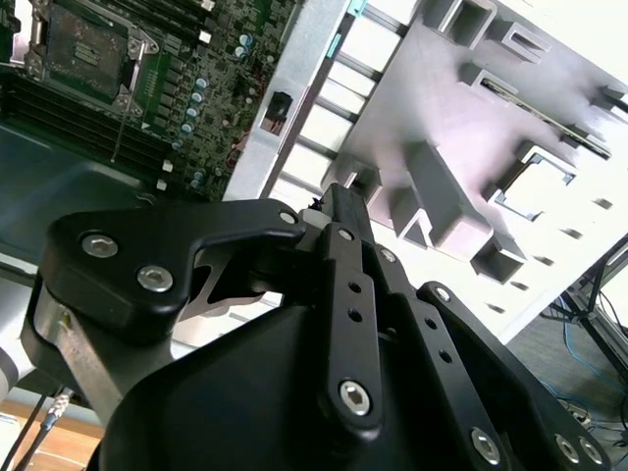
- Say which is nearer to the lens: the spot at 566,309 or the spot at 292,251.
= spot at 292,251
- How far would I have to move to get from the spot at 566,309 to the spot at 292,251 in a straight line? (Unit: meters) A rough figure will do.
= 1.32
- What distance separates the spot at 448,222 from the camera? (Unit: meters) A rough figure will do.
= 0.24
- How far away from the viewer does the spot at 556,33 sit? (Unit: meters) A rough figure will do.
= 0.30
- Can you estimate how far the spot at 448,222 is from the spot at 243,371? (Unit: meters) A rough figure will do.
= 0.20
